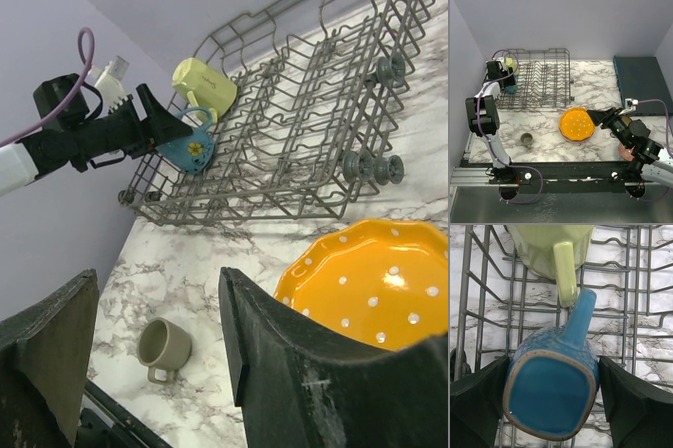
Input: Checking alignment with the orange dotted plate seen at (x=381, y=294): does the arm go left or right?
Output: right
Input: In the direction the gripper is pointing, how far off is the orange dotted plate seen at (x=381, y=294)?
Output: 79 millimetres
